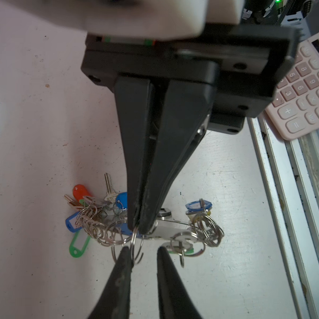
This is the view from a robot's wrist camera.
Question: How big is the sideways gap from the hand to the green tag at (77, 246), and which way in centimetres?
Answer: 9.5 left

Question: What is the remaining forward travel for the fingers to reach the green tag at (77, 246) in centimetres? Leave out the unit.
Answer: 11.8

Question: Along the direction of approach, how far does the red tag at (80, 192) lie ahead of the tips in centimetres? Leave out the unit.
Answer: 16.1

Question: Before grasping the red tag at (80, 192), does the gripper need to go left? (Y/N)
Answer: Y

